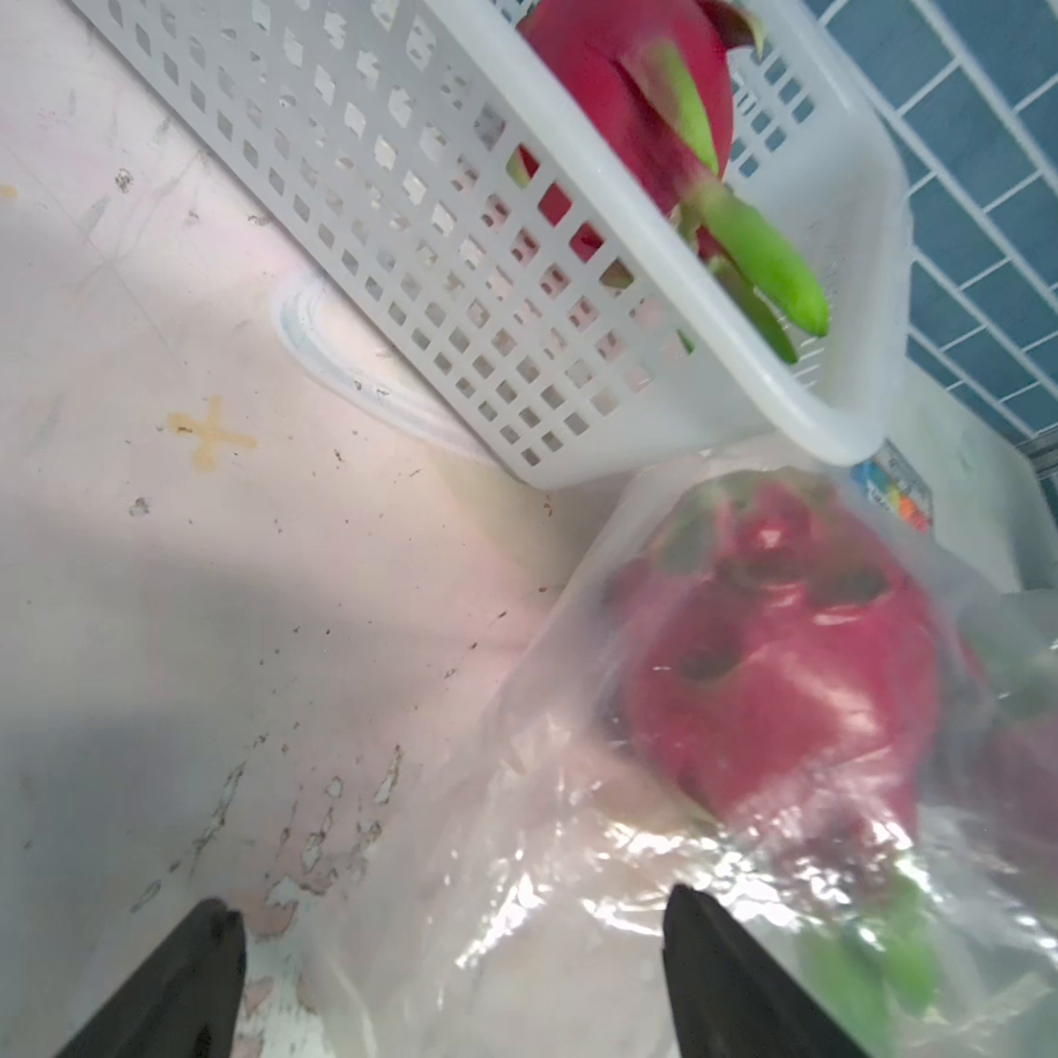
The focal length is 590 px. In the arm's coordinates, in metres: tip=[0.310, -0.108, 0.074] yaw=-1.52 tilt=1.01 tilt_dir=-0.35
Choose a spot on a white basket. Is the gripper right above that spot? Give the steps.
White basket: at (368, 108)
Spot straight below the gripper: (308, 886)
Gap right in the image ≈ -0.024 m (as if seen from straight overhead; perspective puts the point's pixel right of the landing spot)
Gap up in the image ≈ 0.178 m
Image right, in the arm's axes = (cos(yaw), sin(yaw)) = (cos(-1.52), sin(-1.52)) = (0.051, -0.999)
Image up, in the arm's axes = (-sin(yaw), cos(yaw)) = (0.999, 0.051)
Move = gap right · image right + gap up · image up = -0.024 · (0.051, -0.999) + 0.178 · (0.999, 0.051) = (0.177, 0.033) m
Target = tip + move = (0.310, -0.108) + (0.177, 0.033) = (0.487, -0.075) m
Length of the move = √(0.177² + 0.033²) = 0.180 m
Lined up (within 0.02 m)? 0.180 ≥ 0.02, so no
